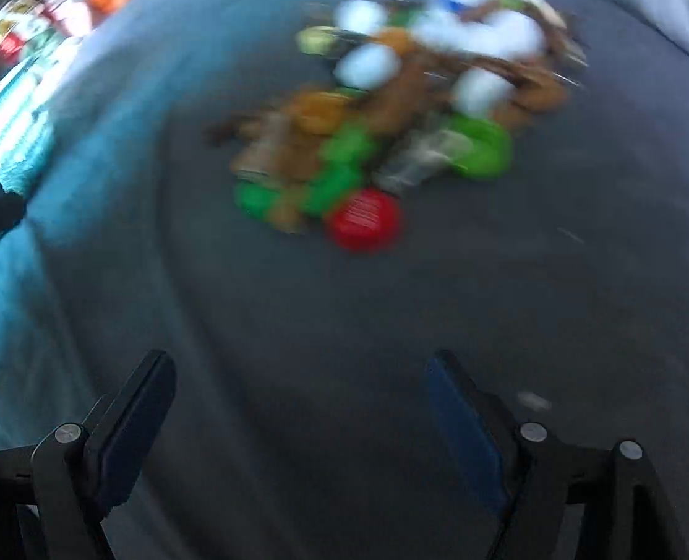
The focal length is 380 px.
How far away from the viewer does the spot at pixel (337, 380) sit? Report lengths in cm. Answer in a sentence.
The spot at pixel (337, 380) is at a depth of 14.3 cm.
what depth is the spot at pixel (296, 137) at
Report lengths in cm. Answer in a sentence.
Seen from the camera, the spot at pixel (296, 137) lies at a depth of 19.6 cm.
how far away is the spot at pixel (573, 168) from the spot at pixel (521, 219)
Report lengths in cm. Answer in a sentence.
The spot at pixel (521, 219) and the spot at pixel (573, 168) sit about 4.3 cm from each other.
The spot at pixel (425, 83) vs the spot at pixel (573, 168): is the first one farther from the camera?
yes
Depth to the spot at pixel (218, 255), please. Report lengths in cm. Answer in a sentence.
In this image, the depth of the spot at pixel (218, 255) is roughly 18.7 cm.
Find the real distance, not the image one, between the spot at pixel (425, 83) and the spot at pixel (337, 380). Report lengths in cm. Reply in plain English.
Straight-line distance, the spot at pixel (425, 83) to the spot at pixel (337, 380): 15.5 cm.
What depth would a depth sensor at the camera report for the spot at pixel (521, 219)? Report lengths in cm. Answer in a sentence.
The depth at the spot at pixel (521, 219) is 15.3 cm.
